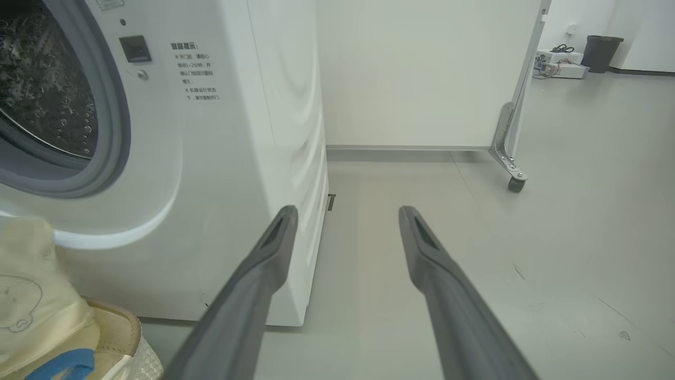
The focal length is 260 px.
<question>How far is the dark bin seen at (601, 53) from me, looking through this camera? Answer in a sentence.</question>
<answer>From where the picture was taken, the dark bin seen at (601, 53) is about 2.699 meters away.</answer>
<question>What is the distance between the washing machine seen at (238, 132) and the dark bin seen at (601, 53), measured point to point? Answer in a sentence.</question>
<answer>The distance of the washing machine seen at (238, 132) from the dark bin seen at (601, 53) is about 4.255 meters.</answer>
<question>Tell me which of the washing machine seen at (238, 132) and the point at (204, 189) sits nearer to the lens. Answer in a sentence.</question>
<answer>Between the washing machine seen at (238, 132) and the point at (204, 189), the one closer to the camera is the washing machine seen at (238, 132).</answer>
